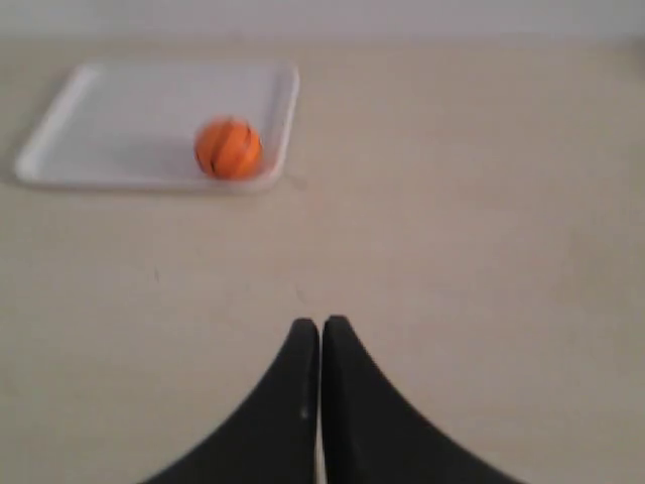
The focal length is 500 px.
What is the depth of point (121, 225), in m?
0.46
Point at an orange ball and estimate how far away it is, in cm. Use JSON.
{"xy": [229, 148], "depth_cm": 43.2}
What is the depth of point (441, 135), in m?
0.52
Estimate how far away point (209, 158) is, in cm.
43.7
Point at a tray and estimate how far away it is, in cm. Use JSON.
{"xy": [112, 125], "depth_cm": 56.9}
